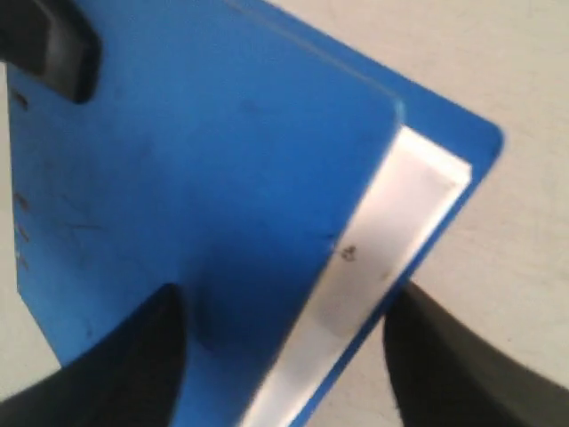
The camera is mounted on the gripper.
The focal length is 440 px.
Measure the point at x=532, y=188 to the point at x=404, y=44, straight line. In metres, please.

0.081 m

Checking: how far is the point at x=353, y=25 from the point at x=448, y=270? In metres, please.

0.120 m

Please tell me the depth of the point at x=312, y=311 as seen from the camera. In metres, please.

0.100 m

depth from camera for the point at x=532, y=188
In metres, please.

0.149 m

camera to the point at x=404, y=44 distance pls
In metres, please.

0.189 m

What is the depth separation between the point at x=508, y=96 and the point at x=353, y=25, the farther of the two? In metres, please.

0.044 m

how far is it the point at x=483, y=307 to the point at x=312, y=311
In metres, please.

0.077 m

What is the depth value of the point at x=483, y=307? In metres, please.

0.147 m

